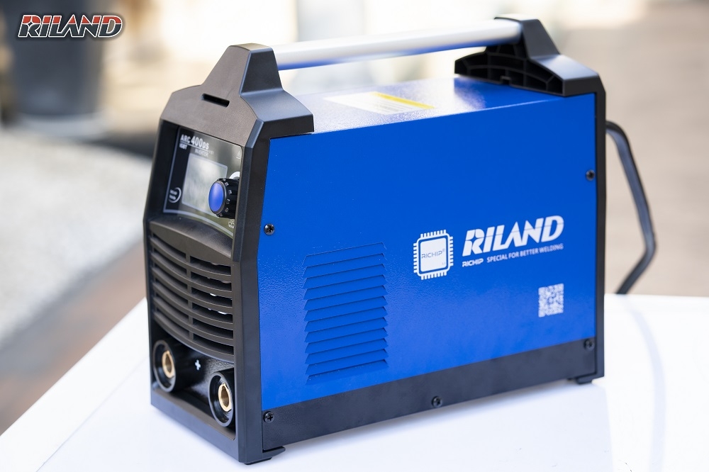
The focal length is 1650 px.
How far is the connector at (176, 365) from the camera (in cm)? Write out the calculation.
Endpoints: (170, 338), (169, 392)
Physical size ≈ 3.7 cm
Size in the image = √((170 − 169)² + (392 − 338)²) = 54 px
Distance from the camera = focal length × physical size / size in the image = 1650 × 3.7 / 54 = 113.1 cm
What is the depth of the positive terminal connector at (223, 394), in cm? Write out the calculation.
Endpoints: (222, 370), (223, 426)
Physical size ≈ 3.6 cm
Size in the image = √((223 − 222)² + (426 − 370)²) = 56 px
Distance from the camera = focal length × physical size / size in the image = 1650 × 3.6 / 56 = 106.1 cm
